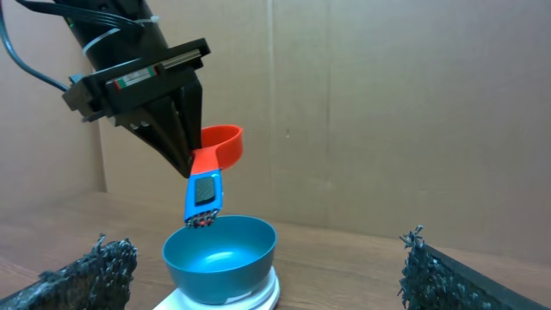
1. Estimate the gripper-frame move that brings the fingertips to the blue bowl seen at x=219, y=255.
It's 3.7 in to the left, 11.2 in down and 11.4 in forward.
